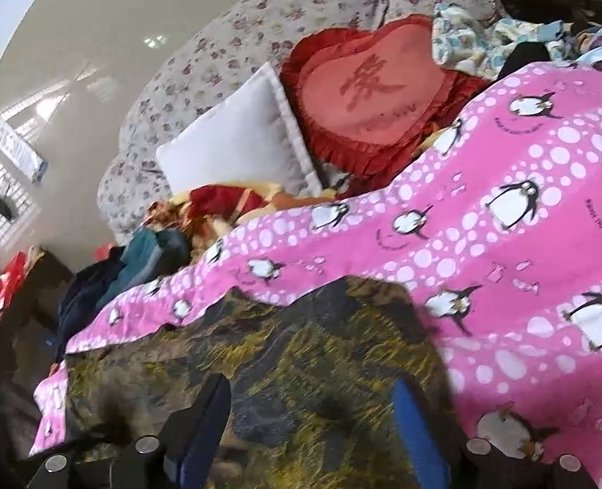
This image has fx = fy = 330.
* **pink cover position in the image:** (587, 271)
* **can see the flowered headboard:** Yes.
* **farther object (the spot at (474, 114) | the spot at (584, 336)):** spot at (474, 114)
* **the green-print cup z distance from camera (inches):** Green-print cup not found.
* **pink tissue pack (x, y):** Not in the image.
* **pixel of the white pillow:** (241, 136)
* **can see the red heart cushion:** Yes.
